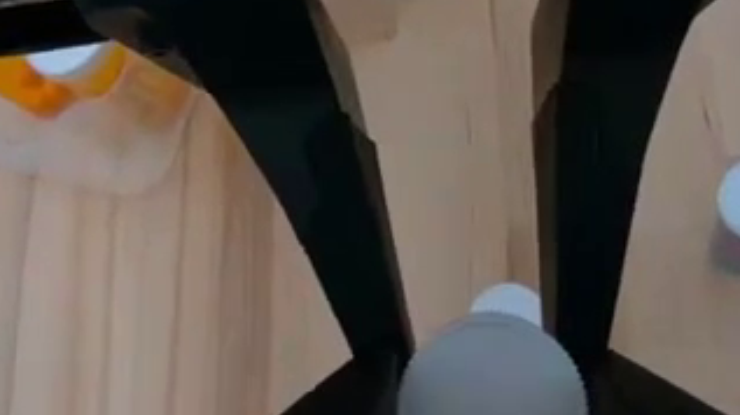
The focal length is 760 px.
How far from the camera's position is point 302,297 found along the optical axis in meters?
0.34

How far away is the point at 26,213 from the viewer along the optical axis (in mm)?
417

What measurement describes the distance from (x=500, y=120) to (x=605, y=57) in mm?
243

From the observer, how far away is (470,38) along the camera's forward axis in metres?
0.36

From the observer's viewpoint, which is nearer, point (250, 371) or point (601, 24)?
point (601, 24)

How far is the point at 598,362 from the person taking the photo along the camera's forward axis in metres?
0.10

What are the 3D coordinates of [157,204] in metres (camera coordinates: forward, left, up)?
(0.389, 0.106, 0.001)

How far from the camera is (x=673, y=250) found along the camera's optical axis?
295 millimetres

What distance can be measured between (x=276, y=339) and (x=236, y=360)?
0.070 ft

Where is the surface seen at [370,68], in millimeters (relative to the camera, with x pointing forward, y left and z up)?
(373, -1, 67)

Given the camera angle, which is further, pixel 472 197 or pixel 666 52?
pixel 472 197

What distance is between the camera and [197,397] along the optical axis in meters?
0.35

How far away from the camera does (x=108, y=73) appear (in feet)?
1.16

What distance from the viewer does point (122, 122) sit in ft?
1.36

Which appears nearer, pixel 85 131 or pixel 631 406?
pixel 631 406

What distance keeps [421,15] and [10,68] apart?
0.689 feet

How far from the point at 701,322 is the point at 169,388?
9.27 inches

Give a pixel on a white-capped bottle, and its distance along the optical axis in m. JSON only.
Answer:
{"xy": [493, 411], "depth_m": 0.098}
